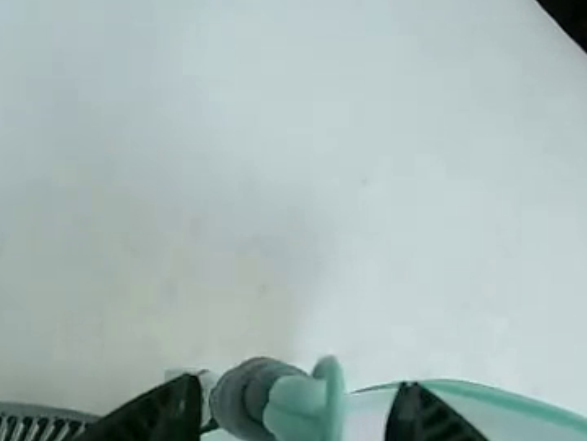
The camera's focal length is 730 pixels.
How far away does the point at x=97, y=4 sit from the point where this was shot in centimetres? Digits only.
44.7
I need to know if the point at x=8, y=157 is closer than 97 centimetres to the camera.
Yes.
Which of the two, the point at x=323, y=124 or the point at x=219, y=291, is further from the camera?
point at x=323, y=124
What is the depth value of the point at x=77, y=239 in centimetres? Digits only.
37.7
